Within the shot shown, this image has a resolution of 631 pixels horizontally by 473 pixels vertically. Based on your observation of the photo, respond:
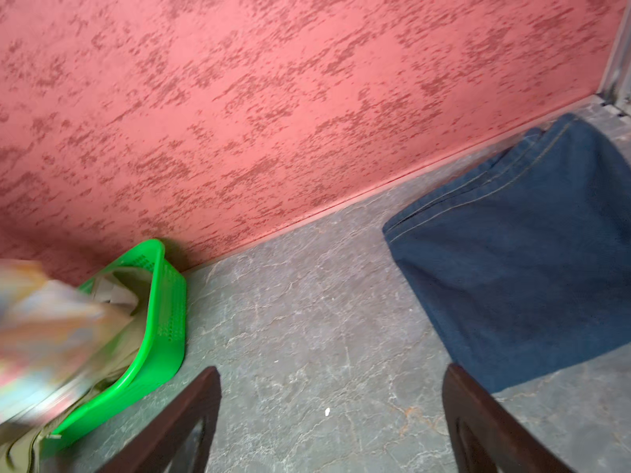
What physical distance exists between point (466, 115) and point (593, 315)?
0.943 feet

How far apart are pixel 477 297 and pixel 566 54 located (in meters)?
0.335

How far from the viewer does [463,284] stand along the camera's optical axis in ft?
0.946

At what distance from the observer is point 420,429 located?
267 millimetres

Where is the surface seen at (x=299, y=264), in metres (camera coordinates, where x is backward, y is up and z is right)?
(-0.452, -0.044, -0.026)

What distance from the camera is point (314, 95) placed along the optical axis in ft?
1.138

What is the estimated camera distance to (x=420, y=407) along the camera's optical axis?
276 mm

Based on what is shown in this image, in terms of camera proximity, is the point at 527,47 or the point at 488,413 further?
the point at 527,47

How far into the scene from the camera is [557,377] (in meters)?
0.242

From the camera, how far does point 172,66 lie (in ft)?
1.015

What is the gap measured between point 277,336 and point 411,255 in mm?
222

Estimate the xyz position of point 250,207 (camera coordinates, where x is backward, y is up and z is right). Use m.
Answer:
(-0.490, 0.051, -0.117)

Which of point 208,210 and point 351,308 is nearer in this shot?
point 351,308

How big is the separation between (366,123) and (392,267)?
0.200m

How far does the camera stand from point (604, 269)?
23.7 cm

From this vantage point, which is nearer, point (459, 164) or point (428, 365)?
point (428, 365)

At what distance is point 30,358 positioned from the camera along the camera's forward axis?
13.68 inches

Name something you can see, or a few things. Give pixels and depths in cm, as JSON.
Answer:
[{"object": "denim skirt", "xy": [547, 253], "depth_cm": 26.6}]
